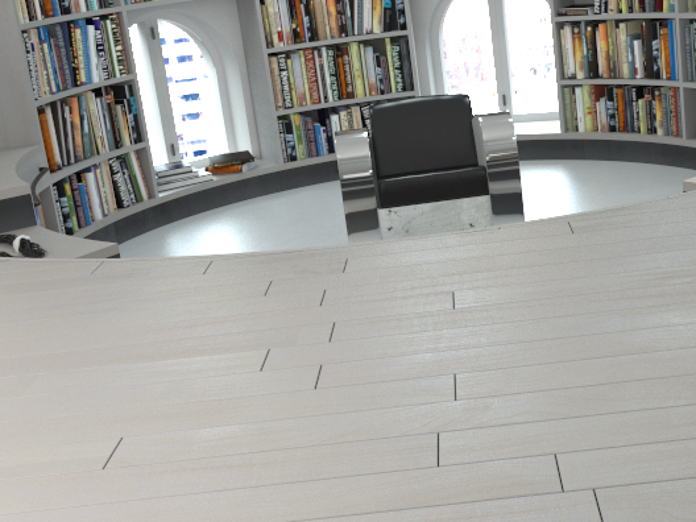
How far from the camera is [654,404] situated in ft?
6.57

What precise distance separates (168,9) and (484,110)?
2431 centimetres

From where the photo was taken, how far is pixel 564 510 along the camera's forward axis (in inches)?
66.9

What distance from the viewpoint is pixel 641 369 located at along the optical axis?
2.15 metres

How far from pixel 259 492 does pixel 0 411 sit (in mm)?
761

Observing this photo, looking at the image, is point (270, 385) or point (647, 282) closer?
point (270, 385)

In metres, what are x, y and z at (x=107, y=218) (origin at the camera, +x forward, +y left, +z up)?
(6.60, 1.31, 0.24)

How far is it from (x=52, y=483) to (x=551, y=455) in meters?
0.85

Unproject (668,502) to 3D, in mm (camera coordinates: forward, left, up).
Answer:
(1672, -466, -352)

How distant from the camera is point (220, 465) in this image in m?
2.03

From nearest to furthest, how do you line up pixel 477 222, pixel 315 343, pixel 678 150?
pixel 315 343, pixel 477 222, pixel 678 150

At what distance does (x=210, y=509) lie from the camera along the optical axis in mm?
1878

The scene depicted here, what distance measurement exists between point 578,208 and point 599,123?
4.10ft

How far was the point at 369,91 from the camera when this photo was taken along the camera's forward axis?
756 centimetres

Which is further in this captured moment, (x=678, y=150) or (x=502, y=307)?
(x=678, y=150)

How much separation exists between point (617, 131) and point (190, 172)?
263 cm

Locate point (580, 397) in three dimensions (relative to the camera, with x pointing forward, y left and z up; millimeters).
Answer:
(2075, -417, -245)

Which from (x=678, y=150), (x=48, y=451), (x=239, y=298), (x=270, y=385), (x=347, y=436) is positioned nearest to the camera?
(x=347, y=436)

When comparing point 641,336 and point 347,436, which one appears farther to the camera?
point 641,336

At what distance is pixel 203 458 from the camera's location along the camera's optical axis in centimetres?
207

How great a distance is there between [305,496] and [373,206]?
3494 mm

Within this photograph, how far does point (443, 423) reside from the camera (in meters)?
2.06

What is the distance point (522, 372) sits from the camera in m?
2.23
